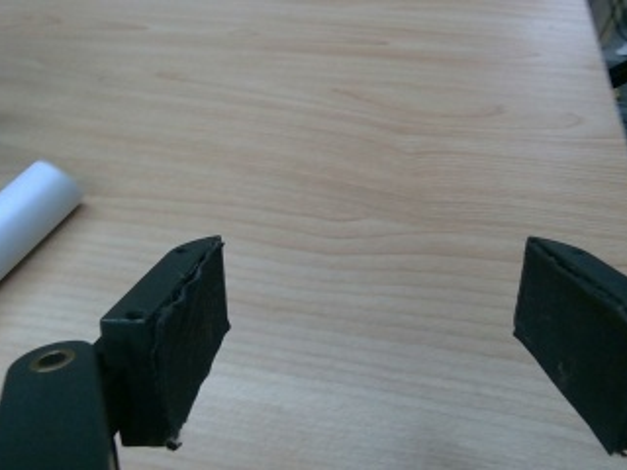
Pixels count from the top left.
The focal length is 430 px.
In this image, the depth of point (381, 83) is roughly 257 millimetres.
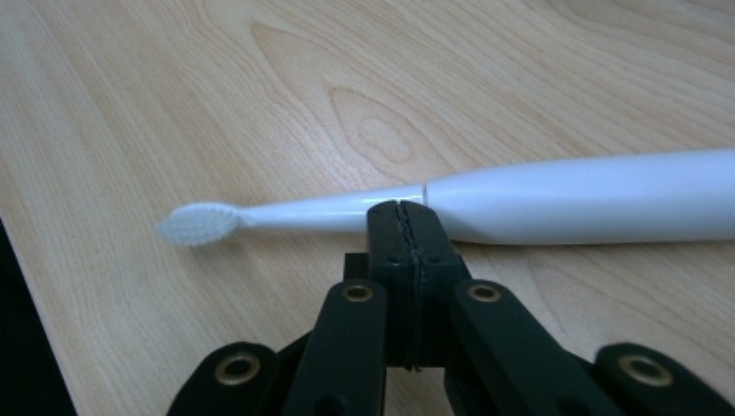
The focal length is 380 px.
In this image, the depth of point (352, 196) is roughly 98 millimetres.
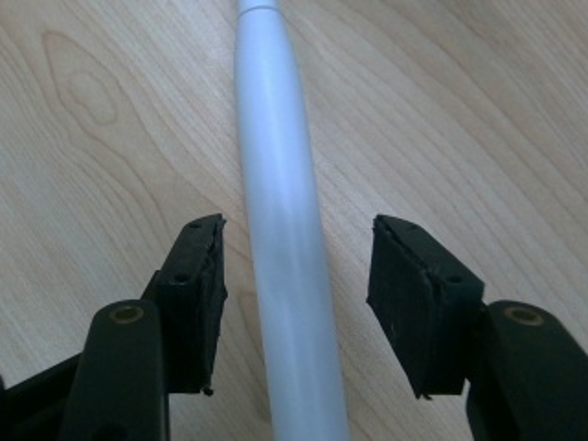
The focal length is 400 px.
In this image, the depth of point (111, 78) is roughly 149 millimetres.
